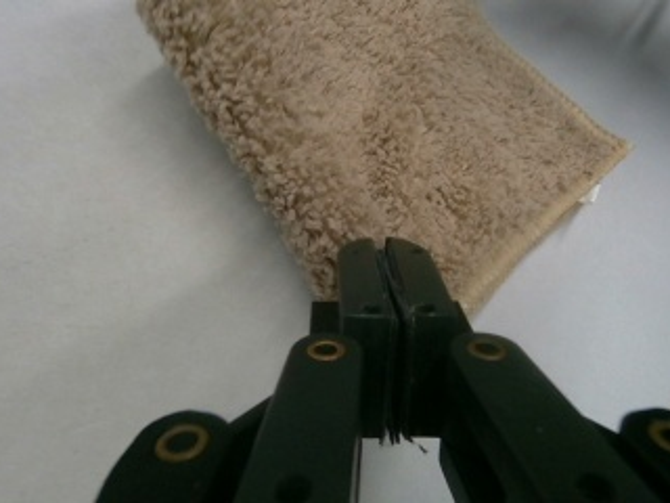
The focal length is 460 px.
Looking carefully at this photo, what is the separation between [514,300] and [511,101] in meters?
0.077

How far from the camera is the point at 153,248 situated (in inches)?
4.64

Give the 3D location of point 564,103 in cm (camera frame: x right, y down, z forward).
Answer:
(8.9, -5.7, 17.6)

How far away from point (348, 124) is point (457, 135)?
42 mm

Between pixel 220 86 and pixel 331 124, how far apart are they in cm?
3.3

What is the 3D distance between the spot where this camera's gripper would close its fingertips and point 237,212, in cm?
4.4

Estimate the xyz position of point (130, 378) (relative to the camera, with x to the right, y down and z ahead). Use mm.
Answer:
(-47, 29, 104)

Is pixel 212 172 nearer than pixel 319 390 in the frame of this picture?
No

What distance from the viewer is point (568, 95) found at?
0.191m

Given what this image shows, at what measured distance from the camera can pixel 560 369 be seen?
136 mm

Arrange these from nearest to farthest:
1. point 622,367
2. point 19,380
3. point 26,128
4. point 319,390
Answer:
point 319,390, point 19,380, point 26,128, point 622,367

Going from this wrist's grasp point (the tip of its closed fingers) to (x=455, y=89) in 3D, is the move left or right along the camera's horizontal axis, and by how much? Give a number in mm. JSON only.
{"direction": "right", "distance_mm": 33}

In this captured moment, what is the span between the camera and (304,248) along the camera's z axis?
10.4 cm

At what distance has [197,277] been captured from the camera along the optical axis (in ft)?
0.387

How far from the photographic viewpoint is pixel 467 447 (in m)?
0.066

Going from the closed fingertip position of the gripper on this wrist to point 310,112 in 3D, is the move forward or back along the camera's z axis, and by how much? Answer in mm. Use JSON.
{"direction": "forward", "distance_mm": 21}

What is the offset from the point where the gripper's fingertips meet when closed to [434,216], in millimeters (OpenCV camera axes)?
(19, -17, 15)

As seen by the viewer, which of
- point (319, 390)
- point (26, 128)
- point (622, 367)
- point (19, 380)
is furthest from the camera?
point (622, 367)

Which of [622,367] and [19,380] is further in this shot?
[622,367]

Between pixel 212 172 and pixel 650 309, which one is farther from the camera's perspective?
pixel 650 309

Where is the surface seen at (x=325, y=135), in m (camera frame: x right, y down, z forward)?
(-0.003, -0.034, 0.131)

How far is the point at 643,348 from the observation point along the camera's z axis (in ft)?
0.485

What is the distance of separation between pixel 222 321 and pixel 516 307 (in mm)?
88

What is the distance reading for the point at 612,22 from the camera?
0.738ft

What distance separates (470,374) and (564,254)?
11.1cm

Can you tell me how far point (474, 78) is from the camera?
16.7 cm
